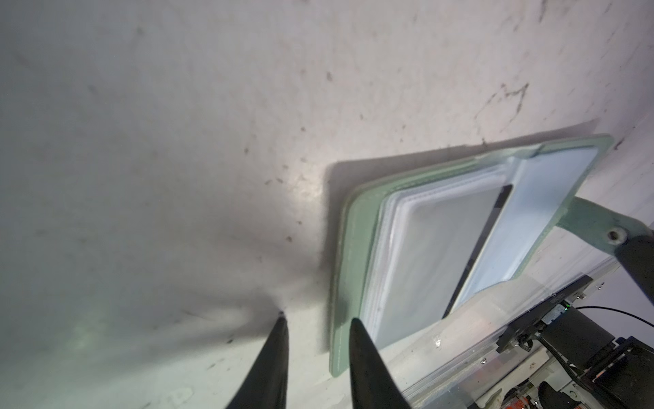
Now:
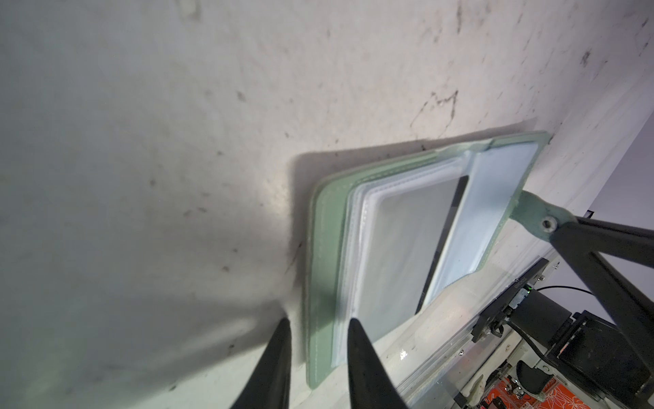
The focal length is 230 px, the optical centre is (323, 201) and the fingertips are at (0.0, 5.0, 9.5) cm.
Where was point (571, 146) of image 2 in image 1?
[641, 154]
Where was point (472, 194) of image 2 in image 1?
[514, 202]
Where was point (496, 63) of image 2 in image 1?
[573, 56]
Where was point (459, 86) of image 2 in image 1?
[531, 79]
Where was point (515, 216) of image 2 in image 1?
[564, 225]
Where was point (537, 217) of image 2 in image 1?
[599, 227]
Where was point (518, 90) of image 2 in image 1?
[592, 87]
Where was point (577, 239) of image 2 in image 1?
[649, 254]
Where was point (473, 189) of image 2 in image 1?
[515, 197]
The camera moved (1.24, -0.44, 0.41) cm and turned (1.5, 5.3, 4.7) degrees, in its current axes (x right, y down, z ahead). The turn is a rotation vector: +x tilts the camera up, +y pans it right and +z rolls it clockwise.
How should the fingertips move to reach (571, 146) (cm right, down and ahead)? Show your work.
Match in image 1: (641, 154)
Lens distortion: small
Without the rotation = (641, 154) rotated by (-1.5, -5.3, -4.7) degrees = (580, 143)
Disparity in x = 580 − 571 = 9 px, too small to triangulate
Estimated depth ≈ 19.6 cm
Right of the camera ≈ 21.3 cm
Down from the camera ≈ -4.4 cm
Offset = (right, down, depth) − fingertips = (21.3, -4.4, 19.6) − (0.0, 5.0, 9.5) = (21.3, -9.4, 10.1) cm
If I closed now, would that point be between the fingertips? no
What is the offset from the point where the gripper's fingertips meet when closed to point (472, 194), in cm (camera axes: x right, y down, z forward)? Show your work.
Match in image 1: (514, 202)
Lens distortion: small
Without the rotation = (514, 202) rotated by (-1.5, -5.3, -4.7) degrees = (480, 194)
Disparity in x = 480 − 472 = 8 px, too small to triangulate
Estimated depth ≈ 11.9 cm
Right of the camera = (x − centre x) × depth ÷ focal length = (472 − 323) × 11.9 ÷ 230 = 7.7 cm
Down from the camera = (y − centre y) × depth ÷ focal length = (194 − 201) × 11.9 ÷ 230 = -0.4 cm
Offset = (right, down, depth) − fingertips = (7.7, -0.4, 11.9) − (0.0, 5.0, 9.5) = (7.7, -5.4, 2.4) cm
If I closed now, would that point be between the fingertips? no
